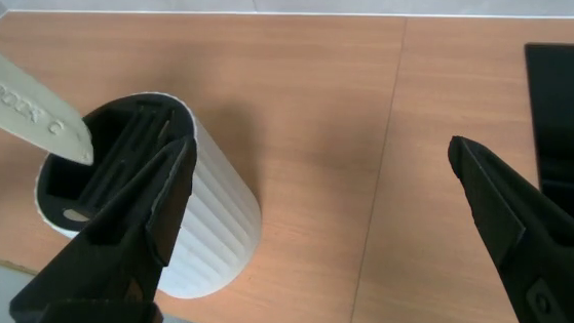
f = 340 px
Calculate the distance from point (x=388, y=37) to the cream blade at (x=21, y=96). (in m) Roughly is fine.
0.54
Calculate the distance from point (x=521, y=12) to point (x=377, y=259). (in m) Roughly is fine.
0.49
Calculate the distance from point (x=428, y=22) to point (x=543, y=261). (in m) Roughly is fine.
0.62
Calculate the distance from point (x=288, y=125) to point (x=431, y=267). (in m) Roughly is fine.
0.28
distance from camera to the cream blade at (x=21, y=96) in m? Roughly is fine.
0.23
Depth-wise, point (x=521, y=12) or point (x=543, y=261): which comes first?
point (x=543, y=261)
